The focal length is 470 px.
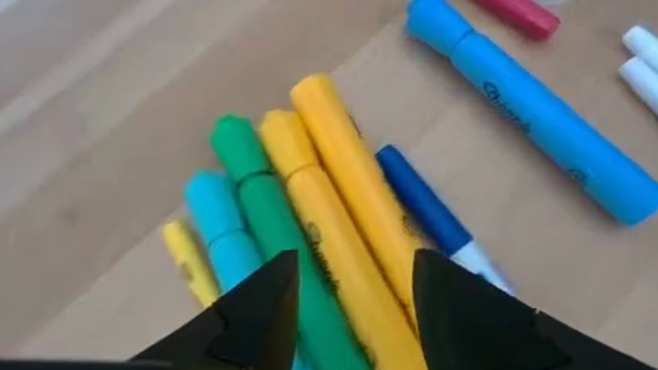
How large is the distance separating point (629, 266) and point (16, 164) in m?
0.24

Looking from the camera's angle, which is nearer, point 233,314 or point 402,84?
point 233,314

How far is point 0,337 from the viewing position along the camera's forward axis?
0.550ft

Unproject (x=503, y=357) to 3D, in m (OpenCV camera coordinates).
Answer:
(0.023, 0.023, 0.064)

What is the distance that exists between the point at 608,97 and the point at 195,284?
18.0 cm

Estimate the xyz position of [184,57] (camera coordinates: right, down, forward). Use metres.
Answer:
(-0.065, -0.057, 0.207)

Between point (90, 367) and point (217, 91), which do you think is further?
point (217, 91)

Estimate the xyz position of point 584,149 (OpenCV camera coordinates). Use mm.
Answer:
(91, -13, 173)

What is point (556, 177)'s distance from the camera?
18.6cm

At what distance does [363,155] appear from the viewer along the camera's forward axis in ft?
0.57

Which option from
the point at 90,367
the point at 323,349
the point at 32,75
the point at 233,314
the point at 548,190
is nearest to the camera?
the point at 90,367

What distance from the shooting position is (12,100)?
0.662ft

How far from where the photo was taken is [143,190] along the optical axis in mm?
186

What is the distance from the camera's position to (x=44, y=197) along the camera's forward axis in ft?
0.61

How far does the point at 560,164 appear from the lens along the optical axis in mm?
180

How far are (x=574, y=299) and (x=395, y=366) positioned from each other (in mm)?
70

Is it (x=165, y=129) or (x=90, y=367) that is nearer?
(x=90, y=367)

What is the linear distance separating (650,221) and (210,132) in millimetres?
173

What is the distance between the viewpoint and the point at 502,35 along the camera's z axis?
8.20 inches

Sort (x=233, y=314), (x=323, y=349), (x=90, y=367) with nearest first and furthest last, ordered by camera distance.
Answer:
1. (x=90, y=367)
2. (x=233, y=314)
3. (x=323, y=349)

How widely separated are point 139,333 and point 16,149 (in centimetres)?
9.9

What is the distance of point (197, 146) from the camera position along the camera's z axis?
19.3 cm

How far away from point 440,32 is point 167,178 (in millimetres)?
126
